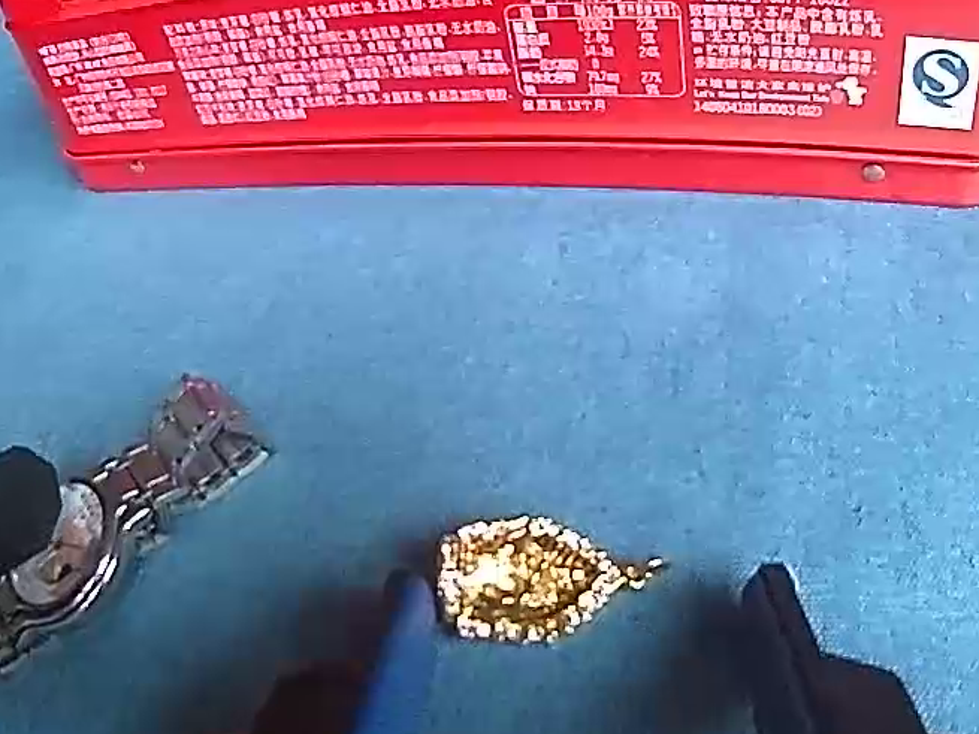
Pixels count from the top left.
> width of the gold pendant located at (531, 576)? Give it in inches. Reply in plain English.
About 0.7 in, judging by the image.
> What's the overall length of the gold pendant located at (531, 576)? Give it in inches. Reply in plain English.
Around 1.1 in long.
